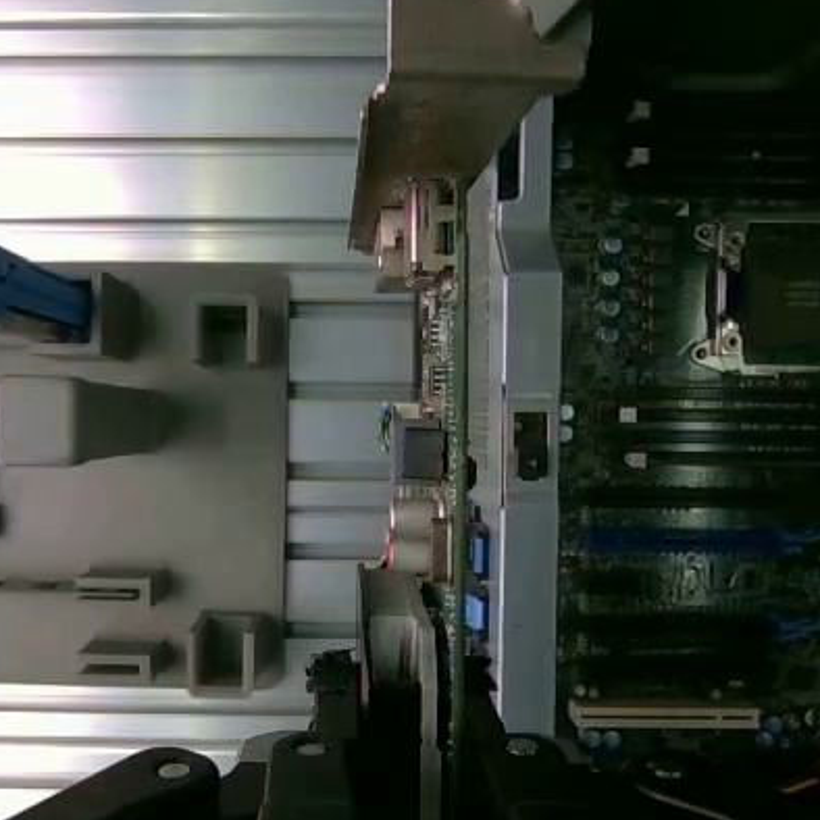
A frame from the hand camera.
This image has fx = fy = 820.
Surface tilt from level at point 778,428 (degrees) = 1
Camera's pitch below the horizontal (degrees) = 88
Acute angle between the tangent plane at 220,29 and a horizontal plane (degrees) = 0
